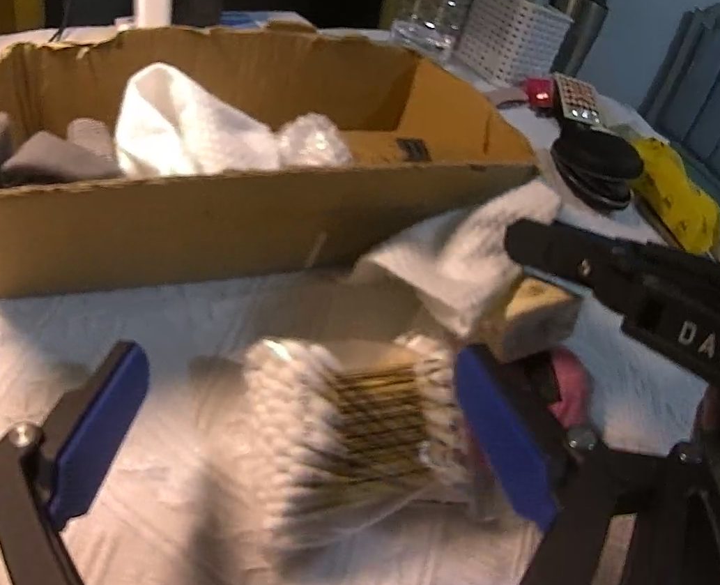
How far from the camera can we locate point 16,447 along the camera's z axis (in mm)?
59

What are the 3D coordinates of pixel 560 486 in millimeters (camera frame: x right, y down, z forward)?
(39, 38, 70)

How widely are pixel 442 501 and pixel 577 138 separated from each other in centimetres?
31.2

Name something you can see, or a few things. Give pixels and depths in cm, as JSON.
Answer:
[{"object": "cardboard box", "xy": [231, 223], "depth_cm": 14.5}, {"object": "yellowish tissue pack", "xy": [539, 314], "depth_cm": 15.2}, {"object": "white towel", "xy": [189, 127], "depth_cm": 16.0}, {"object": "grey sock", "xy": [49, 157], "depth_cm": 12.2}, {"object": "white cloth", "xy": [461, 252], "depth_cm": 17.8}]

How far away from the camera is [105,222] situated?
12.0 cm

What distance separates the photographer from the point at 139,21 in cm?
25.1

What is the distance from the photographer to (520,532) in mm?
148

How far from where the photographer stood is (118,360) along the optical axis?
0.306ft

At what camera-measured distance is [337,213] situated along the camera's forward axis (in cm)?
16.4

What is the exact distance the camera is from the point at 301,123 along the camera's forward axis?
0.20 m

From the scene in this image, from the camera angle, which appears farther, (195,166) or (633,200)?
(633,200)

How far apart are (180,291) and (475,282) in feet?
0.40

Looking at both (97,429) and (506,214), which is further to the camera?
(506,214)

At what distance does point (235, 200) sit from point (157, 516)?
0.361 ft

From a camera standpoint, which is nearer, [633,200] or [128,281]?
[128,281]

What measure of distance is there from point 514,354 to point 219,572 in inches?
5.03

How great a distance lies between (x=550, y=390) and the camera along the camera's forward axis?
0.16m

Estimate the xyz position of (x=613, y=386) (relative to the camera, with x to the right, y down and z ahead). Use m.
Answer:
(0.146, 0.058, 0.211)
